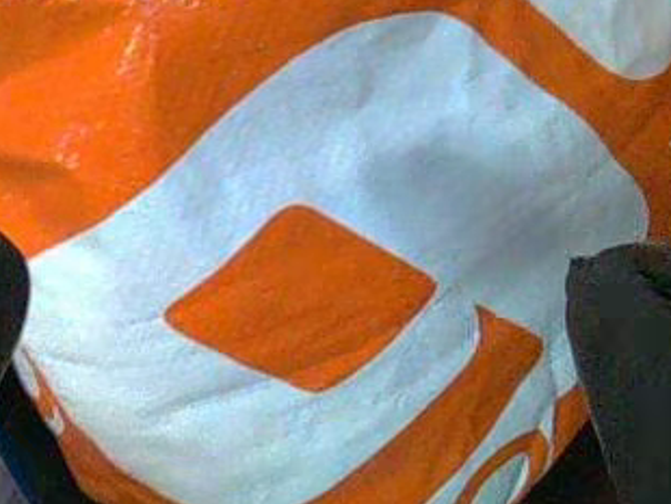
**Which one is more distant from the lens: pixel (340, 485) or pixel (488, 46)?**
pixel (340, 485)

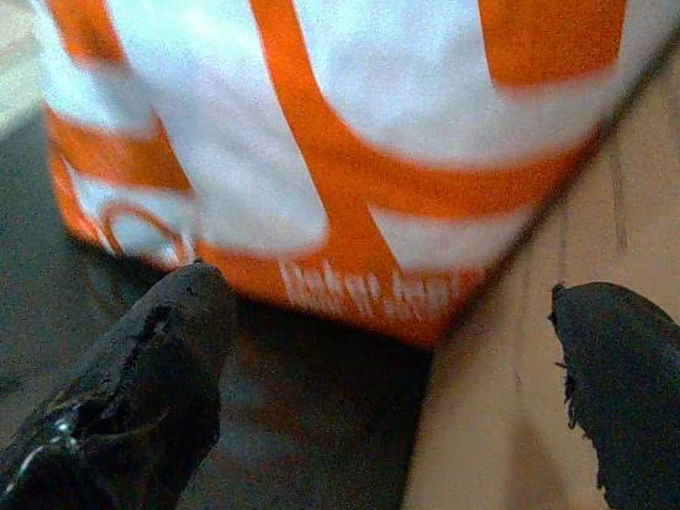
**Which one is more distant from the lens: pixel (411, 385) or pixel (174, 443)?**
pixel (411, 385)

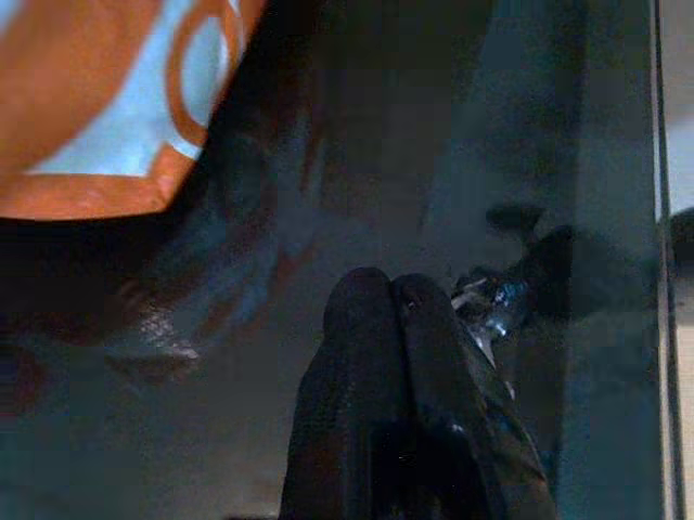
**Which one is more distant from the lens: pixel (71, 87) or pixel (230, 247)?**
pixel (230, 247)

